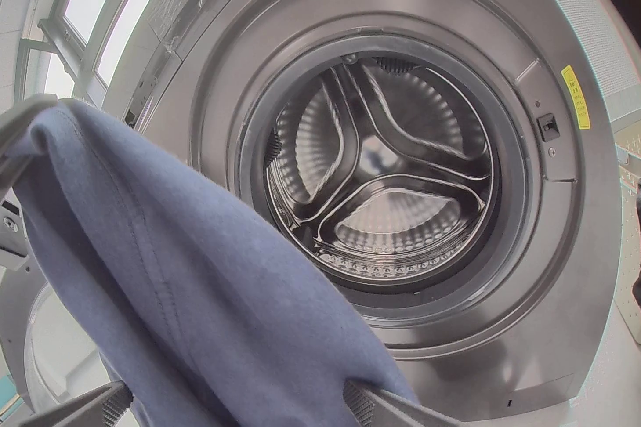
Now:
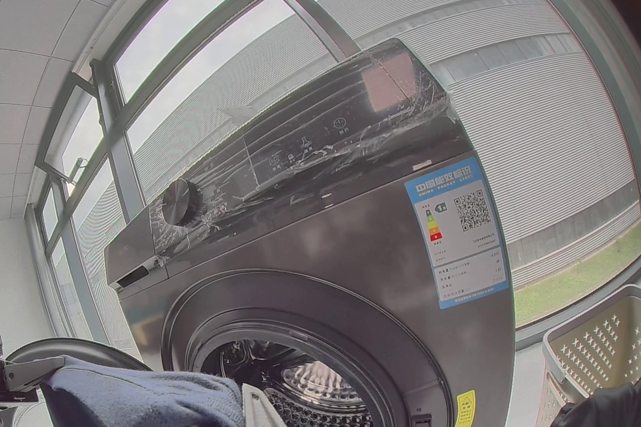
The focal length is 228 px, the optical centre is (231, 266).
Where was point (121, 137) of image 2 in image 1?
[93, 76]
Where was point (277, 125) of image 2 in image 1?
out of view
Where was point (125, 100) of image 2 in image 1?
[85, 41]
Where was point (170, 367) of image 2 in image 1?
hidden
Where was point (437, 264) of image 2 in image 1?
out of view
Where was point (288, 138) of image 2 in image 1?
out of view
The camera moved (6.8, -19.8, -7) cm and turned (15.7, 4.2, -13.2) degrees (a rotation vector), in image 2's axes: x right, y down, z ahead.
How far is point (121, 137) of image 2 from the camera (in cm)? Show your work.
Same point in image 1: (93, 76)
Lens distortion: too large to triangulate
Estimated depth ≈ 152.4 cm
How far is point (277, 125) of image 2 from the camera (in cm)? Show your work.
Same point in image 1: out of view, so can't triangulate
Estimated depth ≈ 19.4 cm
